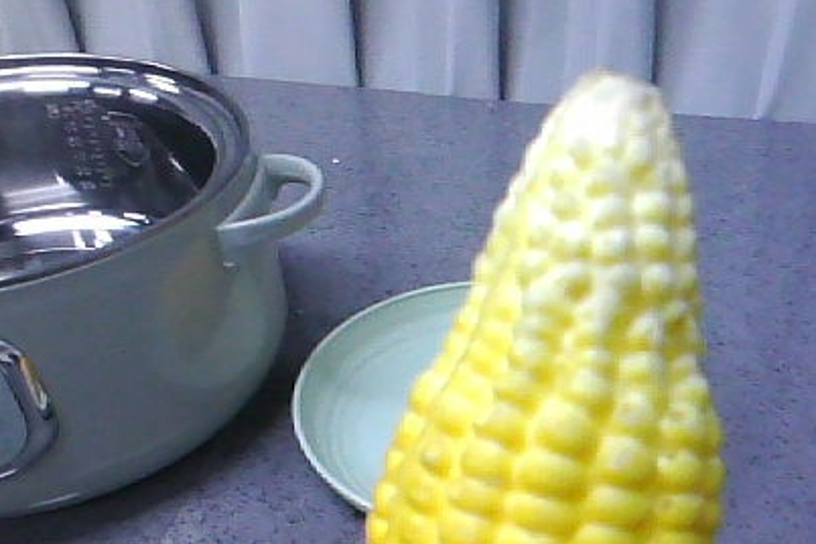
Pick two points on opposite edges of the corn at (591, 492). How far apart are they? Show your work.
True size ≈ 3.6 cm
Edge pixels: (387, 473), (719, 504)
Size in the image = √((719 − 387)² + (504 − 473)²) = 333 px
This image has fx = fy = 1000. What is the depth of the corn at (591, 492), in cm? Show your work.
Distance from the camera = focal length × true size / size in the image = 1000 × 3.6 / 333 = 10.8 cm
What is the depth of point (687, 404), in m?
0.105
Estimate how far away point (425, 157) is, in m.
0.774
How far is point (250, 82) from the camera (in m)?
0.878
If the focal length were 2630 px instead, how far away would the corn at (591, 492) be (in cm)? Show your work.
Distance from the camera = focal length × true size / size in the image = 2630 × 3.6 / 333 = 28.4 cm
